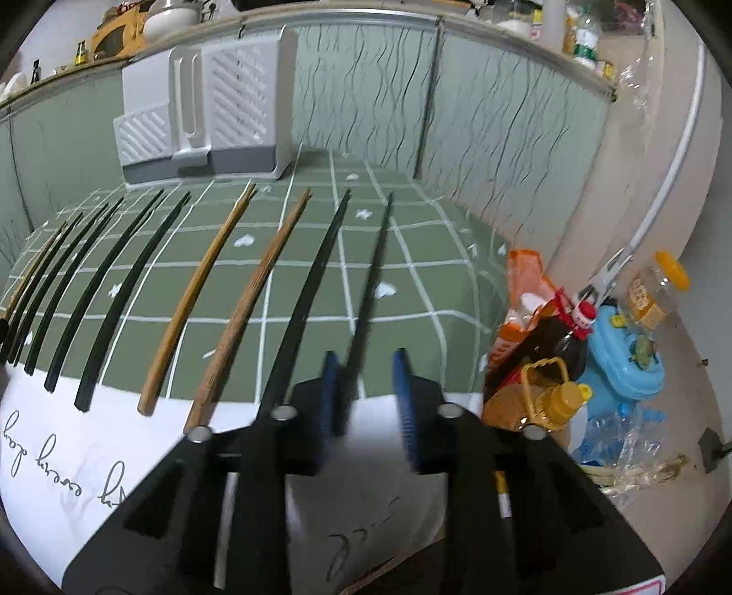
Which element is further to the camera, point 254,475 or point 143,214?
point 143,214

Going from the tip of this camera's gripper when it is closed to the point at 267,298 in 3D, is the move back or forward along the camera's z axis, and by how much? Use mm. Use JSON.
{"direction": "forward", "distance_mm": 29}

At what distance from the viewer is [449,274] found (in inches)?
7.63

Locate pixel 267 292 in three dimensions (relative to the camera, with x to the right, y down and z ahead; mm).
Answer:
(-57, 0, 162)

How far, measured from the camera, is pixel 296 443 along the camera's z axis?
0.07m

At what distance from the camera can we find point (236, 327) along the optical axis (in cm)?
13.9

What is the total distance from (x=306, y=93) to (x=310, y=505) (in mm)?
677

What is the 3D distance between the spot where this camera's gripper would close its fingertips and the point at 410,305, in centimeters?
5.5

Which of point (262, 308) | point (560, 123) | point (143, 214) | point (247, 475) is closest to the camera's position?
point (247, 475)

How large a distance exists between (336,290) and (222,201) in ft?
0.55

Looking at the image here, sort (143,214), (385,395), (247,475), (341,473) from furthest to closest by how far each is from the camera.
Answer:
1. (143,214)
2. (385,395)
3. (341,473)
4. (247,475)

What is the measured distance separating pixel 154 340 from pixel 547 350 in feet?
1.77

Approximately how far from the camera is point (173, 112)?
0.708ft

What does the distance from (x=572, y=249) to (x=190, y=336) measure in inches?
30.98

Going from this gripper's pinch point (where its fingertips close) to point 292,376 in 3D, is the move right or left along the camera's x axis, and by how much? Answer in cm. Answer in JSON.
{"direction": "left", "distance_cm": 3.4}

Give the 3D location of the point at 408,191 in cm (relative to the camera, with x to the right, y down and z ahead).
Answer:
(5.0, -11.4, 29.8)

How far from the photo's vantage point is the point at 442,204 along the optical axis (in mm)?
265

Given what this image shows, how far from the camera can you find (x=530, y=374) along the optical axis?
39.9 cm

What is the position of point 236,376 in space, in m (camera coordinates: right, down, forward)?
(-0.060, 0.040, 0.120)

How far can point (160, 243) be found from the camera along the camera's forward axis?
0.18 m

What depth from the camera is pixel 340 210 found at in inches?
9.67

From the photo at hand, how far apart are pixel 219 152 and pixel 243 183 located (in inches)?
1.94

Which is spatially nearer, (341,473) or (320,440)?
(320,440)

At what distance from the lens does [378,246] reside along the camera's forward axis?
0.21 m

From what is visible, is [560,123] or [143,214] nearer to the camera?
[143,214]

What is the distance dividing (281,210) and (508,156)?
0.53 metres

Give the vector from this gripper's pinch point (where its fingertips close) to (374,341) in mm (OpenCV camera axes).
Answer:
(5, -11, 16)
